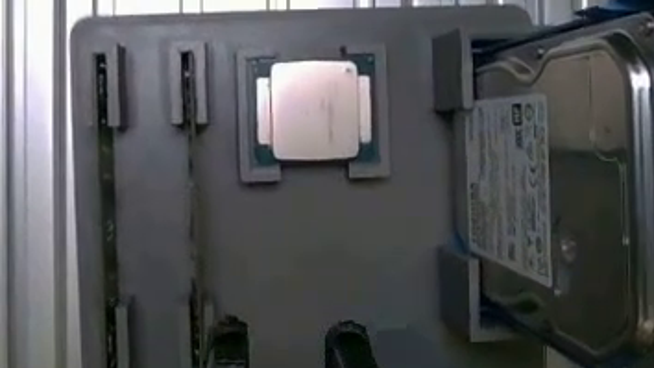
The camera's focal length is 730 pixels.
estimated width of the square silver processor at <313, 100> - 4.8 centimeters
